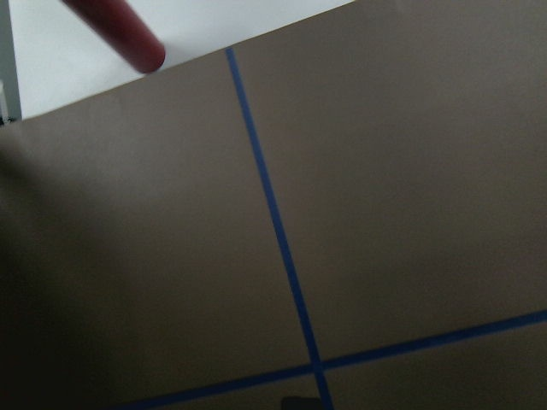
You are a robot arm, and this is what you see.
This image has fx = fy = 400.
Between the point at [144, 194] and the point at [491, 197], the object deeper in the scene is the point at [144, 194].
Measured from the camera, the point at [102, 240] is 46.3cm away.
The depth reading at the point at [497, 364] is 36.1cm.
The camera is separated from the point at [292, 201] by 43.6cm.
